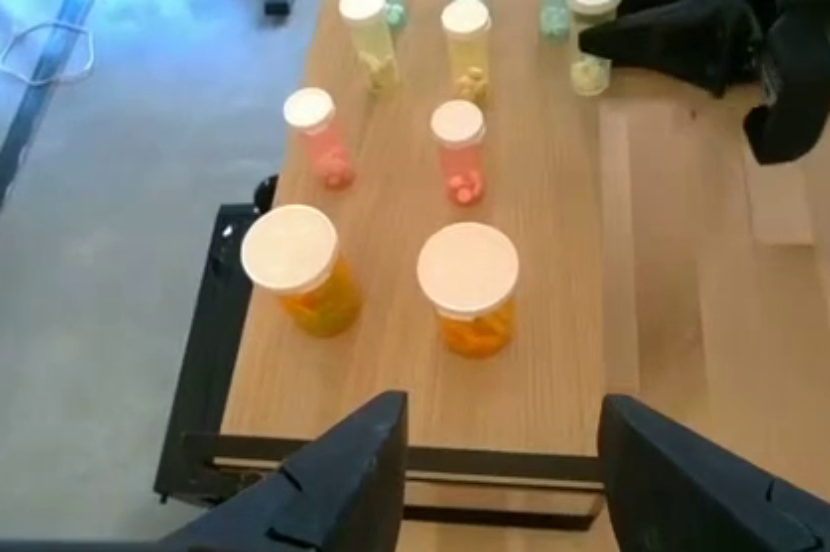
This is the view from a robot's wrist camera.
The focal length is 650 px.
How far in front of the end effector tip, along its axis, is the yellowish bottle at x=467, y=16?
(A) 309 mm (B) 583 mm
(A) 309 mm
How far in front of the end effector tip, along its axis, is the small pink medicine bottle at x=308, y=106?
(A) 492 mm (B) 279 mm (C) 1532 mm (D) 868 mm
(B) 279 mm
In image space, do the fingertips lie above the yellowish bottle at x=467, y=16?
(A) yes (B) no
(B) no
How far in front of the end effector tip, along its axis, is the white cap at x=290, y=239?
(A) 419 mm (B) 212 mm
(B) 212 mm
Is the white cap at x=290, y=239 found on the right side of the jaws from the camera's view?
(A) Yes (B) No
(B) No
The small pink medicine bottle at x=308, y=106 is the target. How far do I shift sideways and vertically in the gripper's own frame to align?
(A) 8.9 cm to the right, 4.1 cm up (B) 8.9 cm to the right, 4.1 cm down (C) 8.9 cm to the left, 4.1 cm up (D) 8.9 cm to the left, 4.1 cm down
(C) 8.9 cm to the left, 4.1 cm up
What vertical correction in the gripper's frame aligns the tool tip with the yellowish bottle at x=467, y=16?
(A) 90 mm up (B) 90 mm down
(A) 90 mm up
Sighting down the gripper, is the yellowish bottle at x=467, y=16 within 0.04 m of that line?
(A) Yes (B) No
(B) No
